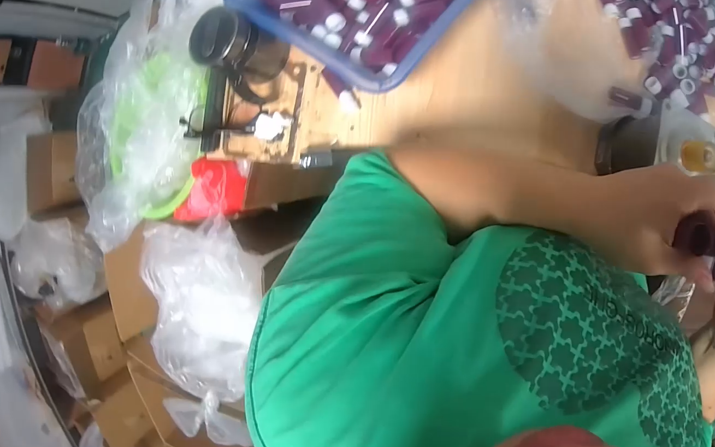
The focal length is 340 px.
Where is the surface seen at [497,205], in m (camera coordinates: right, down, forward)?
(0.103, -0.015, 0.234)

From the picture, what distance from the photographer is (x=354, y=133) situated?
0.438 metres

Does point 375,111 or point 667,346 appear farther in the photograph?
point 375,111

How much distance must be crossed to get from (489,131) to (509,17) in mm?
161

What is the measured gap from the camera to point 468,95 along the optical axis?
1.290ft

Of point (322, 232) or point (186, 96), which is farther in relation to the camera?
point (186, 96)

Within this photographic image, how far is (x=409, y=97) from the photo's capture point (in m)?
0.410

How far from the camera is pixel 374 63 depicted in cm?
37.4

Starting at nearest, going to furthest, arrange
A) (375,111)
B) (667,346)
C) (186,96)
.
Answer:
(667,346), (375,111), (186,96)

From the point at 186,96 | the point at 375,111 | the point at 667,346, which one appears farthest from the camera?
the point at 186,96

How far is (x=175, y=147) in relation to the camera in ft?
1.719

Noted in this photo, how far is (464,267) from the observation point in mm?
192

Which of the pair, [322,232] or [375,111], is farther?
[375,111]

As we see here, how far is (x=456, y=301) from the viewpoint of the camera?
17.5 cm

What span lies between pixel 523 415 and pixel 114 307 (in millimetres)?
995

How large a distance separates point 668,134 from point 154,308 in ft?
3.807

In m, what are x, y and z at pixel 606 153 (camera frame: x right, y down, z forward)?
(0.299, -0.094, 0.321)

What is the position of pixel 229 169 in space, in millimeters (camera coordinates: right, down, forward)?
(-215, -92, 528)

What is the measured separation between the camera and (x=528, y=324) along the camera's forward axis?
0.537 ft

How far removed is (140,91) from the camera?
551mm

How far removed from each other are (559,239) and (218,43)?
0.404 m

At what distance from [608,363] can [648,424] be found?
5.9cm

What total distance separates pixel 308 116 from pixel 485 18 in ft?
0.913
